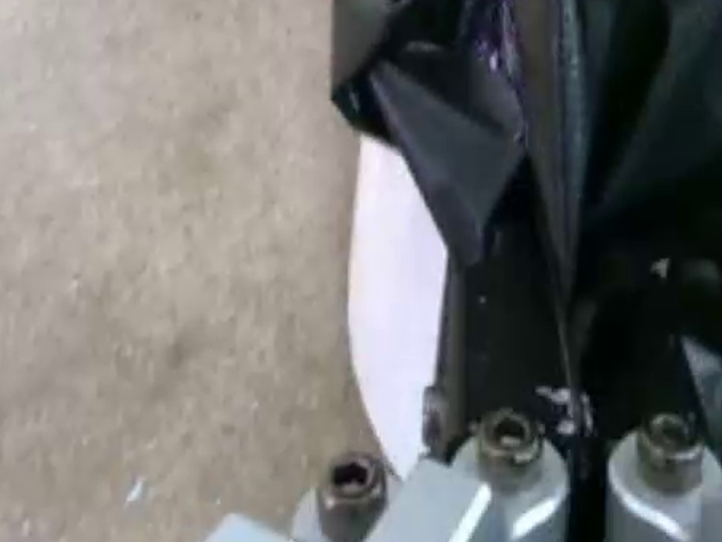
Tell me how far into the scene the surface at (x=102, y=267) sits, measured from the camera. Use centimeters. Answer in a sentence.
The surface at (x=102, y=267) appears at a camera distance of 41.3 cm.
If you measured straight from the surface at (x=141, y=7) to the surface at (x=91, y=93) with a ruler, what would you get in centimeters? Answer in a sentence.
The Euclidean distance from the surface at (x=141, y=7) to the surface at (x=91, y=93) measures 4.9 cm.
From the camera, how far is the surface at (x=314, y=386) in centimeters? Answer in a sentence.
The photo places the surface at (x=314, y=386) at a depth of 40.9 cm.
I'd like to know the distance between the surface at (x=40, y=447) and the surface at (x=236, y=297). Use centimeters. Answer in a sentence.
The vector from the surface at (x=40, y=447) to the surface at (x=236, y=297) has a length of 10.3 cm.
Estimate the camera's range to the surface at (x=141, y=7). Use centimeters. Answer in a sentence.
The surface at (x=141, y=7) has a depth from the camera of 45.9 cm.
How far away from the viewer does the surface at (x=67, y=289) sit in centimeters? Answer in a sentence.
The camera is separated from the surface at (x=67, y=289) by 40.7 cm.
Length of the straight line joining the surface at (x=314, y=386) and the surface at (x=67, y=289) in centimeters? Answer in a sentence.
The real-world distance between the surface at (x=314, y=386) and the surface at (x=67, y=289) is approximately 12.6 cm.
How far off is the surface at (x=91, y=93) from whoever took this picture in centimeters? Tell me briefly.
The depth of the surface at (x=91, y=93) is 44.0 cm.
